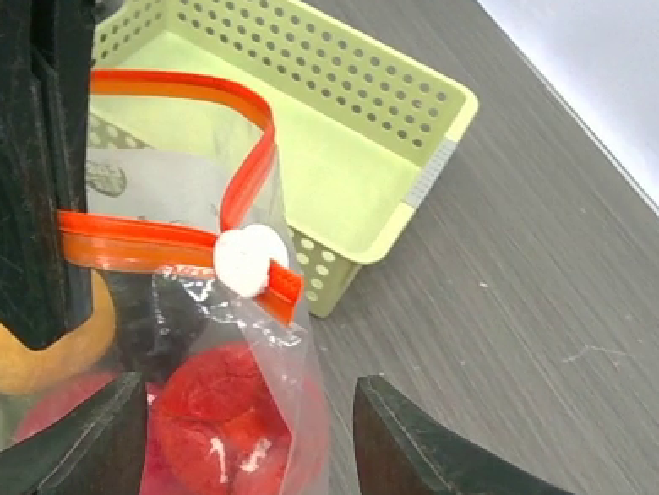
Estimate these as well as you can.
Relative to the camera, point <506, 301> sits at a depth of 52 centimetres.
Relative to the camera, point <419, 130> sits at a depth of 56 centimetres.
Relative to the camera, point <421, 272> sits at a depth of 51 centimetres.
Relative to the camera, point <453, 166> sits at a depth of 60 centimetres.
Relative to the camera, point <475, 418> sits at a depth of 45 centimetres.
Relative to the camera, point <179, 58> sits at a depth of 59 centimetres.
